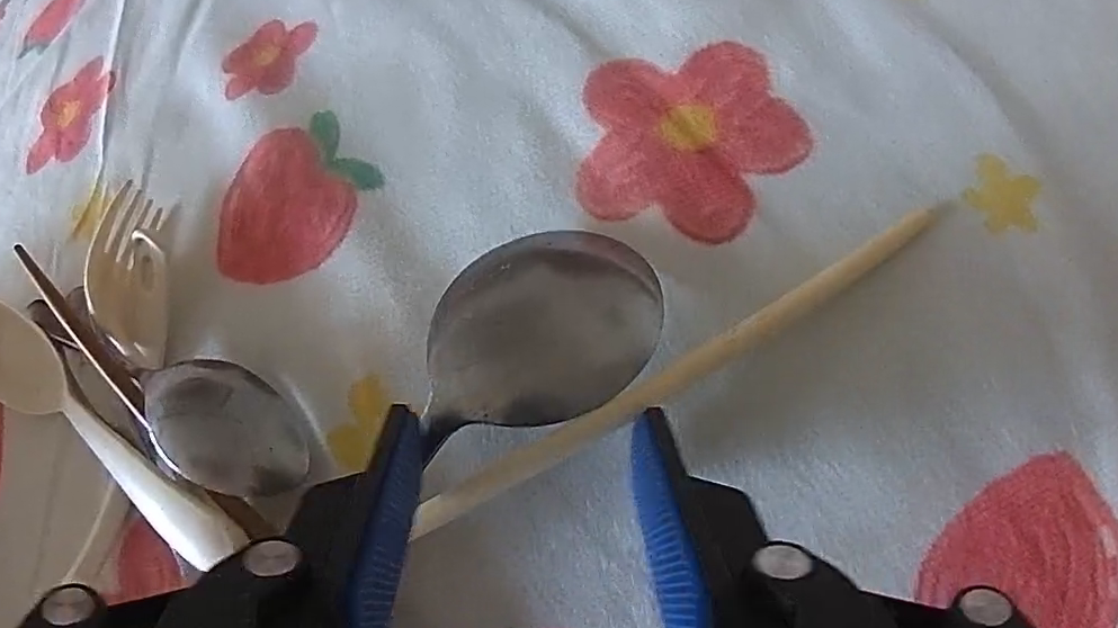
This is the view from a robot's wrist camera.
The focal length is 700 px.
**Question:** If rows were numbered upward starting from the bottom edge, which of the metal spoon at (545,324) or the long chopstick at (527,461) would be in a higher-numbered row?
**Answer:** the metal spoon

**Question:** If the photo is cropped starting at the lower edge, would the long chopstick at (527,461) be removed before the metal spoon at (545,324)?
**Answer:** yes

